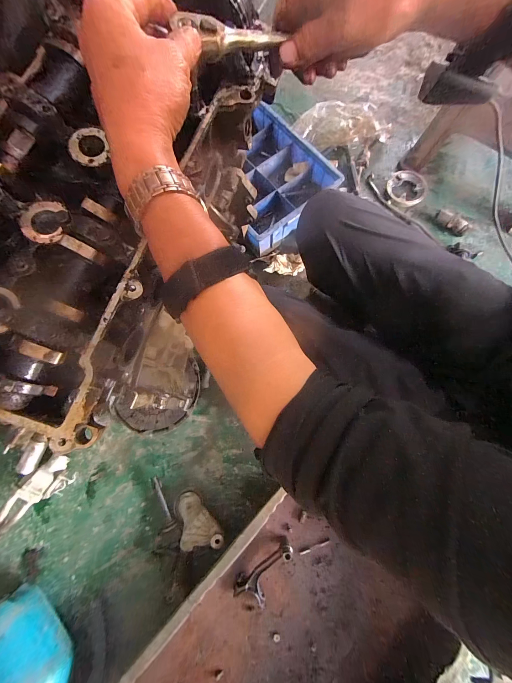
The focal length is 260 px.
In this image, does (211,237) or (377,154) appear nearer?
(211,237)

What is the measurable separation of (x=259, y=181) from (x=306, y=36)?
2.124 ft

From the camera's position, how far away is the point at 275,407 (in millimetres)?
153

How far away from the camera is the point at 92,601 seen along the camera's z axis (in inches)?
24.05

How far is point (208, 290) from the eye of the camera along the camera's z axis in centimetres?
17.0

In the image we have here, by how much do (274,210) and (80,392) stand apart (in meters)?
0.74

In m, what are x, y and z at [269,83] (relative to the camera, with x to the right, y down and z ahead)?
(0.015, -0.289, 0.292)

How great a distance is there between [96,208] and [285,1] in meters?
0.23

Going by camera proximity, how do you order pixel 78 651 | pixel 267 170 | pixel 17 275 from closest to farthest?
pixel 17 275
pixel 78 651
pixel 267 170

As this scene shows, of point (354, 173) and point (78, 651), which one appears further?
point (354, 173)

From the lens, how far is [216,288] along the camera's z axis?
17.0 centimetres

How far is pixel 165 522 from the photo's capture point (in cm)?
62.8

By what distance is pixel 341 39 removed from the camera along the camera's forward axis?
220mm

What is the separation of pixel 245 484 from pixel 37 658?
511 millimetres

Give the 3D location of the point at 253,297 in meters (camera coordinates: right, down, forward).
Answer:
(-0.002, -0.030, 0.177)

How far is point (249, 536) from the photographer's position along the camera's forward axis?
535mm

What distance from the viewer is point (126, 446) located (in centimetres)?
68.2

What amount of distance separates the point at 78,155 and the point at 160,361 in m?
0.33

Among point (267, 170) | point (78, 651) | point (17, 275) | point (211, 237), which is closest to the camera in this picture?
point (211, 237)

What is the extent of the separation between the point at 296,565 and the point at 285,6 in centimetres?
92.0

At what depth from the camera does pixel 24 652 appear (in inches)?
20.32

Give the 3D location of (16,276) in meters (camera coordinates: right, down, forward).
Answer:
(-0.204, -0.055, 0.221)

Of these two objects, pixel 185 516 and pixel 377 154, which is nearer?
pixel 185 516
